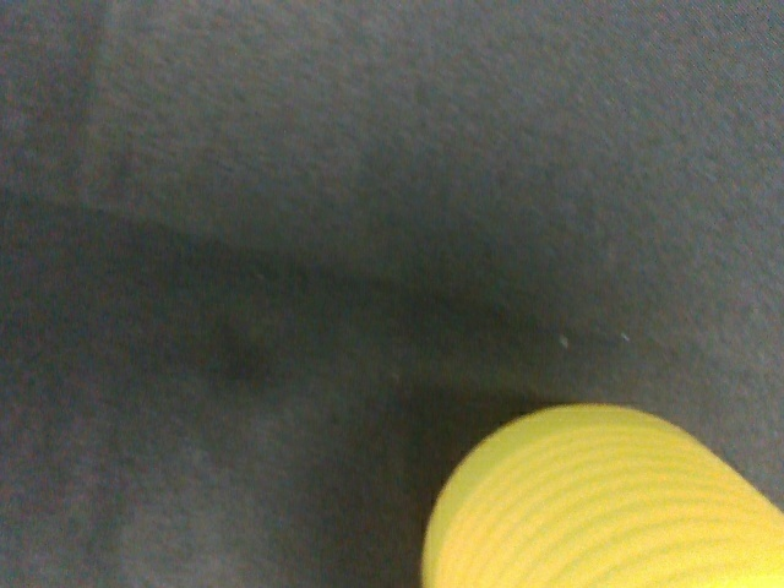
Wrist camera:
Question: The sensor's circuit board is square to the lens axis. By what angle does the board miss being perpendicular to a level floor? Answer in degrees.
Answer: 89

